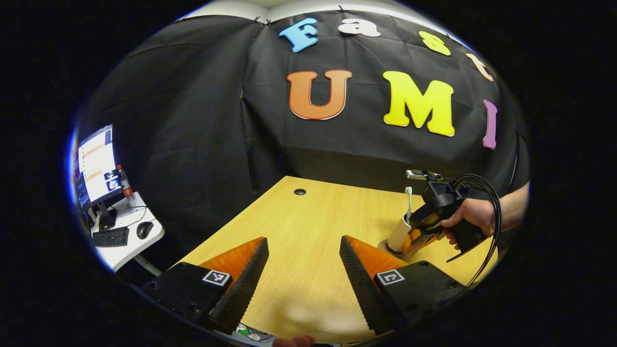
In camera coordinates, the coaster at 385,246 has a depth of 350 mm.
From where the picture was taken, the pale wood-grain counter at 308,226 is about 442 mm away.
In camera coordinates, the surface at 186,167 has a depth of 547 mm.
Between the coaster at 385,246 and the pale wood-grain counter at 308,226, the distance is 239 mm.
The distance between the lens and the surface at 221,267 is 80 mm.
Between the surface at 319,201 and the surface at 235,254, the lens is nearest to the surface at 235,254.
